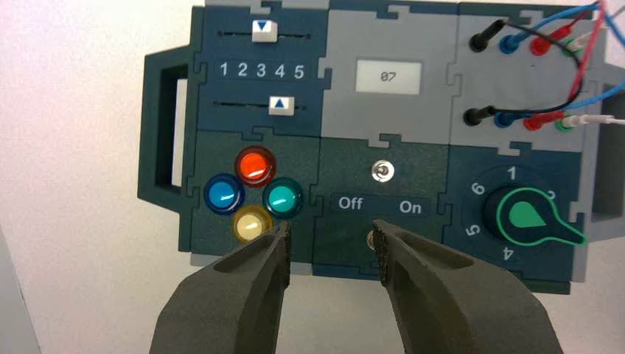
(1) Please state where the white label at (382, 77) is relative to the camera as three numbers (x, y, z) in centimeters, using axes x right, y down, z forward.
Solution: (5.3, -7.5, 23.7)
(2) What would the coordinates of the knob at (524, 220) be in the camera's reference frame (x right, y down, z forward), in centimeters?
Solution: (14.5, 3.0, 21.5)
